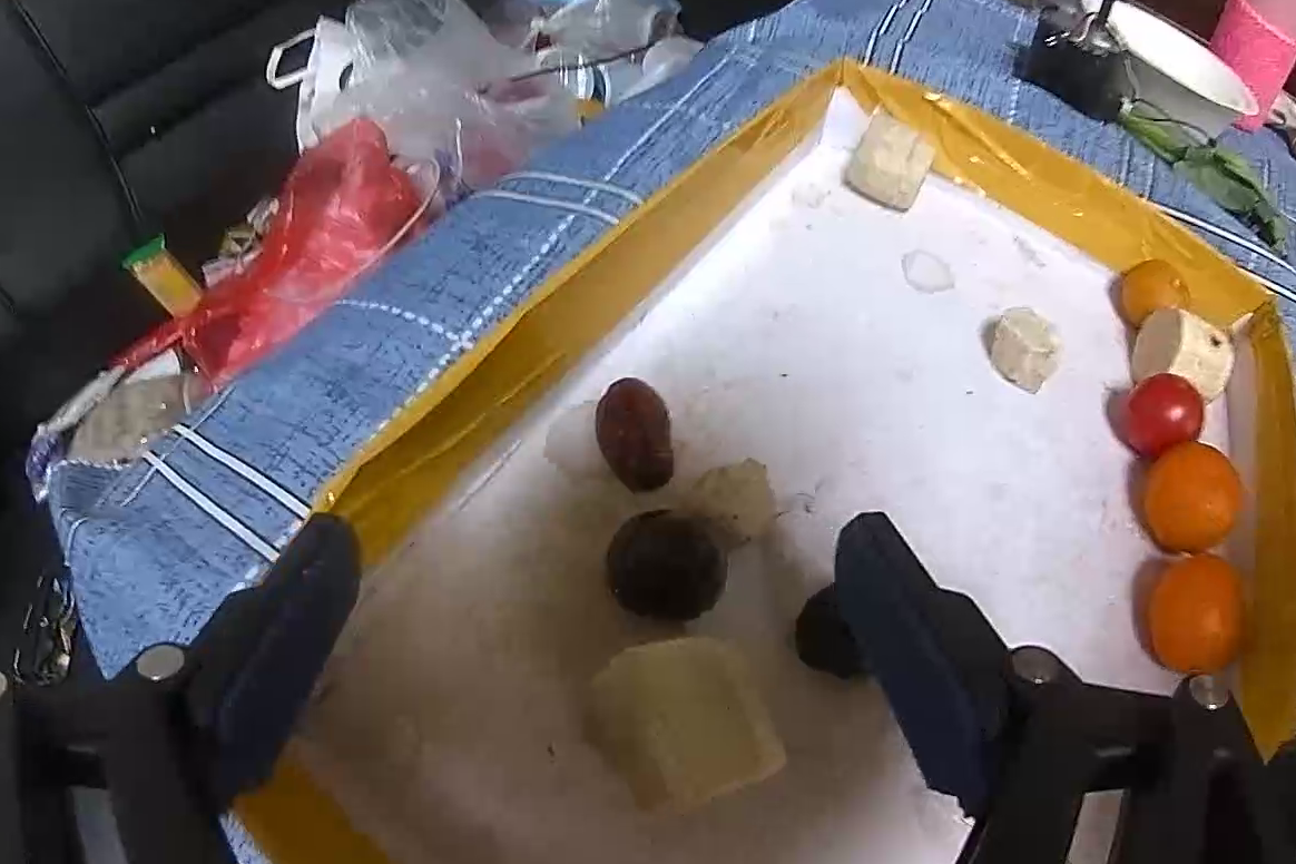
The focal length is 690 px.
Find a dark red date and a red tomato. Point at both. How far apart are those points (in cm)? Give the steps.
Dark red date: pixel (635, 433), depth ≈ 16.6 cm
Red tomato: pixel (1161, 413), depth ≈ 16.4 cm
Gap in the image plane ≈ 17.3 cm
Depth gap = 16.6 - 16.4 = 0.2 cm
Total distance = sqrt(gap in the image plane^2 + depth gap^2) = sqrt(17.3^2 + 0.2^2) = 17.3 cm
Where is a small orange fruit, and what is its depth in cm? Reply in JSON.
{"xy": [1154, 287], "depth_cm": 20.1}
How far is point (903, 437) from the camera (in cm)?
18.5
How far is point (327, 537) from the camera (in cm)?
9.9
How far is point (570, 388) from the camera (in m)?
0.187
